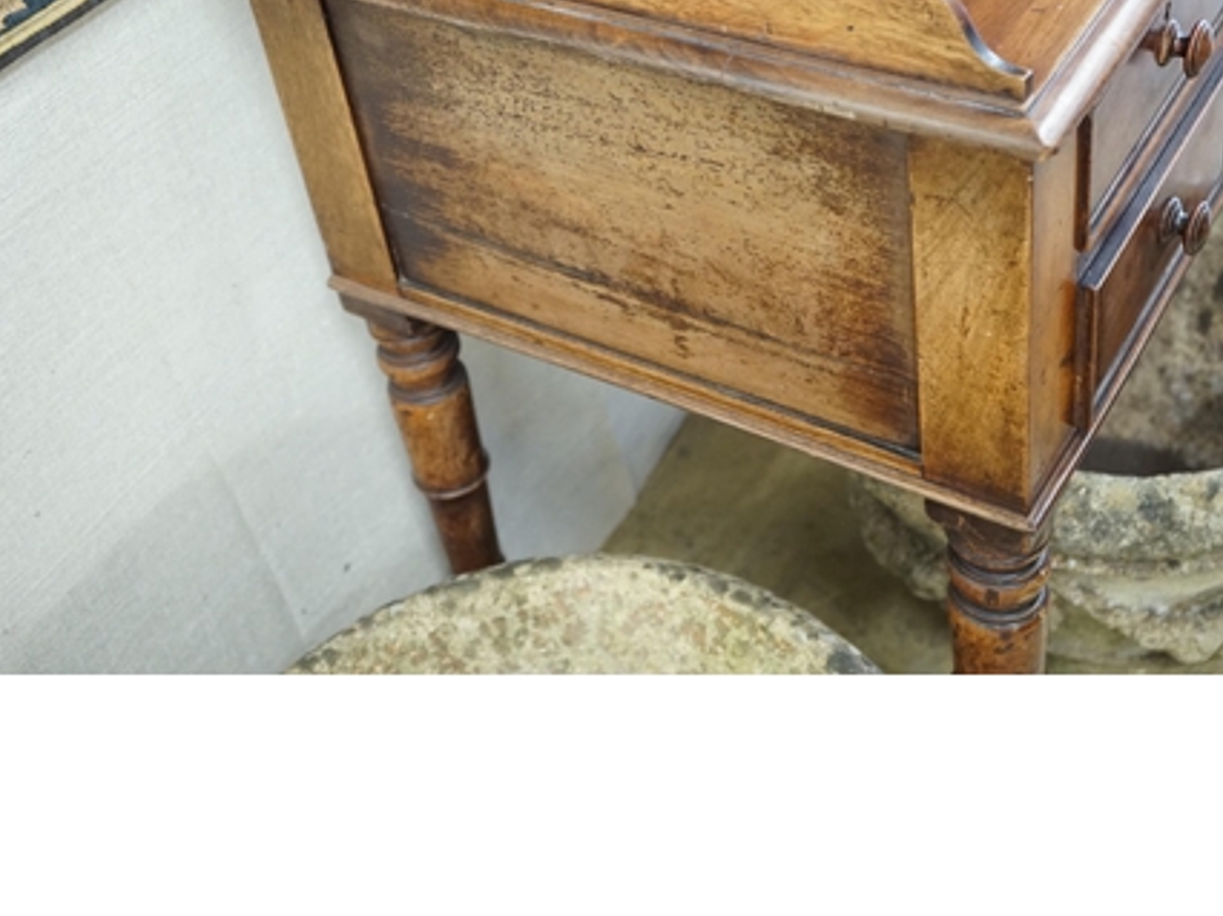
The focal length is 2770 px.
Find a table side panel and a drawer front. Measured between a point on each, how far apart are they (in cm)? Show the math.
Table side panel: pixel (644, 211), depth ≈ 163.9 cm
Drawer front: pixel (1158, 239), depth ≈ 170.3 cm
Difference across the image ≈ 31.5 cm
Depth difference = 170.3 - 163.9 = 6.4 cm
Total distance = √(difference across the image² + depth difference²) = √(31.5² + 6.4²) = 32.1 cm
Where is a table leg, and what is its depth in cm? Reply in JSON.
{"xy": [440, 435], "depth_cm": 194.7}
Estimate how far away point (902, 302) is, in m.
1.573
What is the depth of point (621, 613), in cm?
178.4
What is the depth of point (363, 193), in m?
1.782
